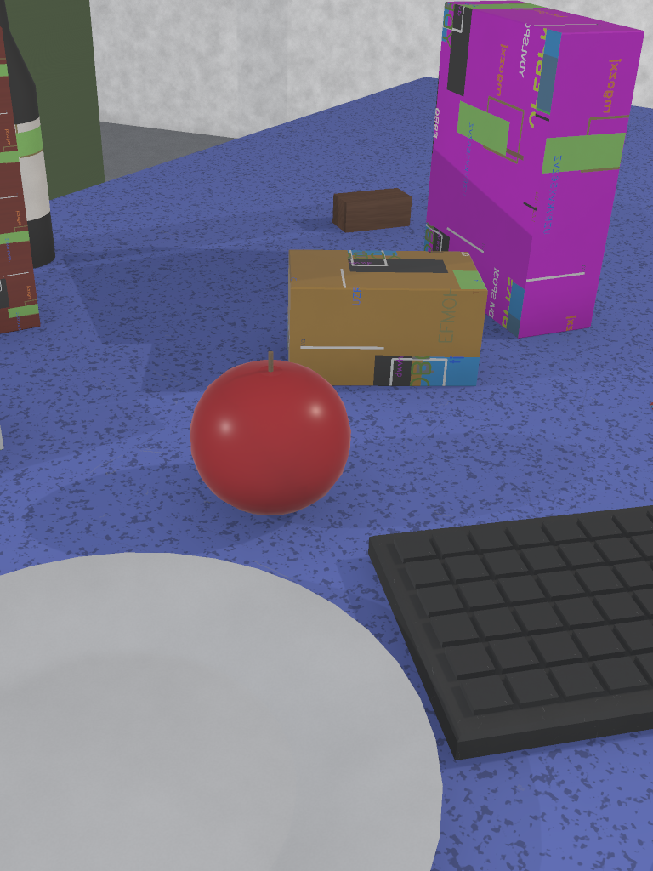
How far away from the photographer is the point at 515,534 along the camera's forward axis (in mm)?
468

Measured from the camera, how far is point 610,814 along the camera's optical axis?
13.81 inches

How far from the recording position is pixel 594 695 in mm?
381

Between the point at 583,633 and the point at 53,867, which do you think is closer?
the point at 53,867

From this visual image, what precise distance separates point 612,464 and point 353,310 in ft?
0.597

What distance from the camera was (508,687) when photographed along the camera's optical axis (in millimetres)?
384

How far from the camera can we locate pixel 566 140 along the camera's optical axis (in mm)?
638

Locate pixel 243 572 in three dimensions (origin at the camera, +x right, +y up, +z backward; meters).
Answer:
(-0.037, -0.062, -0.436)

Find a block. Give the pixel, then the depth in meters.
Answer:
[371,209], 0.894 meters

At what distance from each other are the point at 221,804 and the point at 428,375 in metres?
0.349

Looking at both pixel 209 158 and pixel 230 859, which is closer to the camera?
pixel 230 859

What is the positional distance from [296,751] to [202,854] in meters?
0.054

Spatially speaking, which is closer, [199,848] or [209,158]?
[199,848]

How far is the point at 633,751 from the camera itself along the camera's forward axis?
376mm

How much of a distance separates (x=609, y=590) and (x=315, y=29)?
348.4 cm

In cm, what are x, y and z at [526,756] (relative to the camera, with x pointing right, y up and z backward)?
(7.7, -12.3, -37.2)

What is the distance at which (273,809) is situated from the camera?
343mm

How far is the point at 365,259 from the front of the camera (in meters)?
0.641
